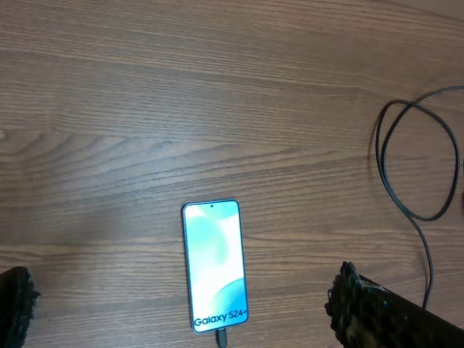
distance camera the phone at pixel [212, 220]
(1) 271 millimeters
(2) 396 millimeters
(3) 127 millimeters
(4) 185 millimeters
(2) 396 millimeters
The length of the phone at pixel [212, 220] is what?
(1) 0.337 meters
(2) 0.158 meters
(2) 0.158 meters
